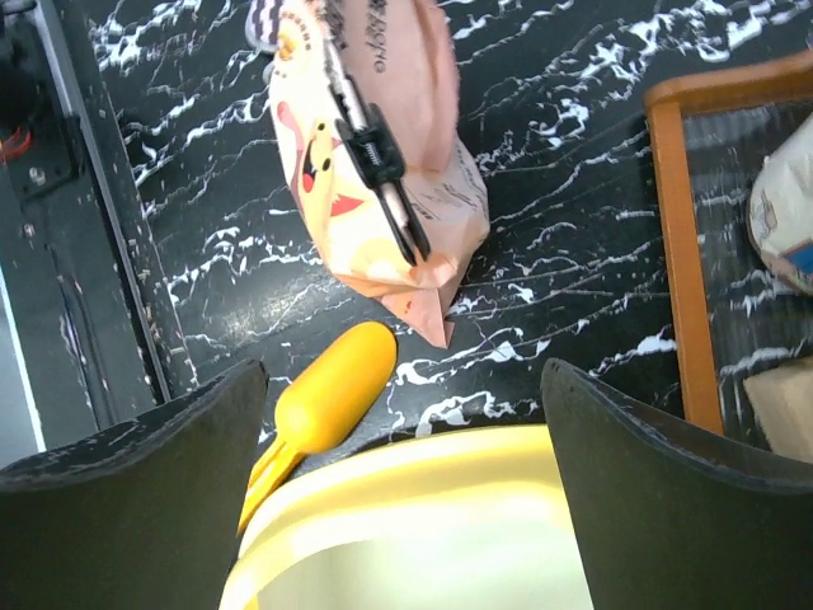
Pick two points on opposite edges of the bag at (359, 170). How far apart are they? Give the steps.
Actual size ~ 12.5 cm
Endpoints: (289, 187), (464, 146)
Size in pixels = sqrt((464 - 289)**2 + (187 - 146)**2) = 180 px
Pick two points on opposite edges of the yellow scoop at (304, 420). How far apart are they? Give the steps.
Actual size ~ 5.4 cm
Endpoints: (281, 396), (330, 447)
Size in pixels = sqrt((330 - 281)**2 + (447 - 396)**2) = 71 px
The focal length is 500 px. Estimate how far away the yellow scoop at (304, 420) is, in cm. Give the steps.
Distance from the camera = focal length * actual size / size in pixels = 500 * 5.4 / 71 = 38.0 cm
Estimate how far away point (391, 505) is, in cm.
24.6
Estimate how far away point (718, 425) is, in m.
0.328
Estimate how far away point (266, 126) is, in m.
0.454
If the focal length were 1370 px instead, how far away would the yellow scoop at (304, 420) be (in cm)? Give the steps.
Distance from the camera = focal length * actual size / size in pixels = 1370 * 5.4 / 71 = 104.2 cm
